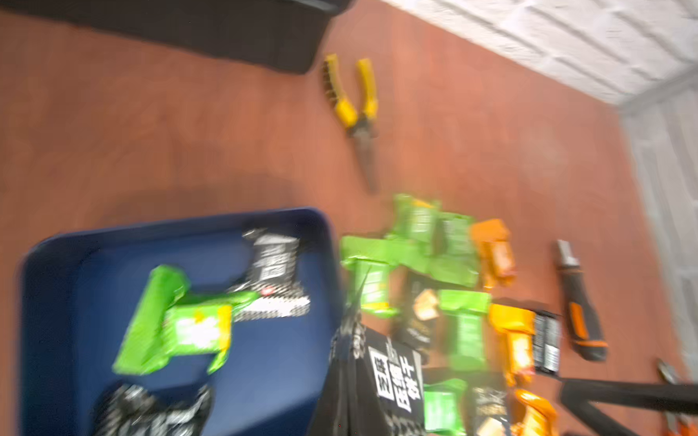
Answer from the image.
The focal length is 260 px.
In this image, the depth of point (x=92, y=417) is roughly 0.181 m.
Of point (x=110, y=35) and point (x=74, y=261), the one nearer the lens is point (x=74, y=261).
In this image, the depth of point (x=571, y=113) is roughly 0.520 m.
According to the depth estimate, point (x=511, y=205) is 0.389 m from the camera.
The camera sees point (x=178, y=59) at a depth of 0.256 m.
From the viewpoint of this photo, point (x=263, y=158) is 0.265 m away.
